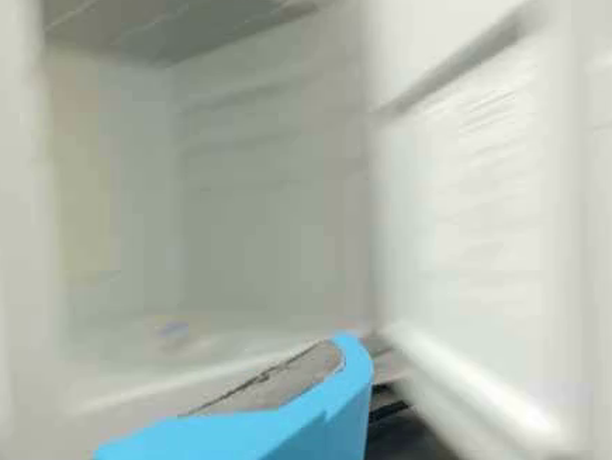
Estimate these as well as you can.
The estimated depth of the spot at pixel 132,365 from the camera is 39 cm.
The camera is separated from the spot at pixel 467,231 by 36 cm.
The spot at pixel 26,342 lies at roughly 30 cm from the camera.
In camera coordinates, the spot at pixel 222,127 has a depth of 59 cm.
